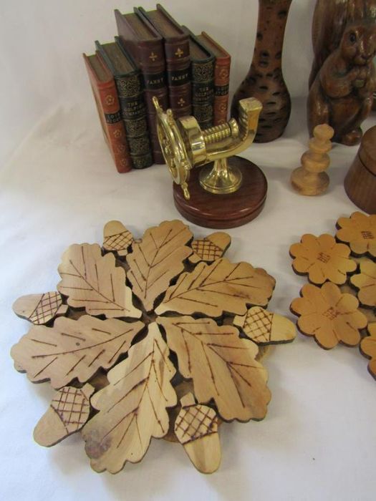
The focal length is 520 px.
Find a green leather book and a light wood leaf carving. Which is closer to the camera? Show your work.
Green leather book: at (129, 99), depth ≈ 58.2 cm
Light wood leaf carving: at (131, 406), depth ≈ 43.7 cm
Compare the depths: 43.7 < 58.2
Closer: light wood leaf carving
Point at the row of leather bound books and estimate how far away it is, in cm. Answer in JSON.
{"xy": [152, 76], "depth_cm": 56.8}
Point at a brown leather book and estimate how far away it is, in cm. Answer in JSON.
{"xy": [147, 64], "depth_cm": 55.8}
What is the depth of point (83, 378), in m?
0.453
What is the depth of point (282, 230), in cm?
57.2
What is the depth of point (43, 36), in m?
0.658
